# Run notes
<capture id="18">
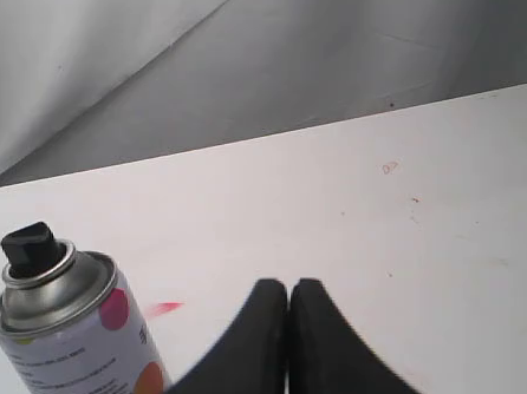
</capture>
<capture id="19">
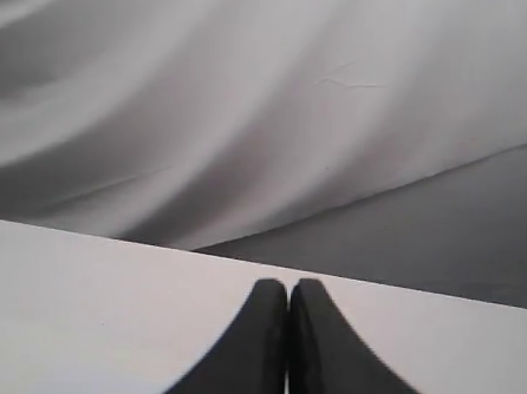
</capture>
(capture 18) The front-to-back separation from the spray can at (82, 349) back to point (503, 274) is 0.136 m.
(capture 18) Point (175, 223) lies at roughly 0.560 m from the camera.
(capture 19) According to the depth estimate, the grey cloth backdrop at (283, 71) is 1.007 m from the camera.
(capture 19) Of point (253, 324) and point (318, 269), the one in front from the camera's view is point (253, 324).
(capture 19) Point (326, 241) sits 1.105 m from the camera.
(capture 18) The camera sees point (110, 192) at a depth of 0.653 m.
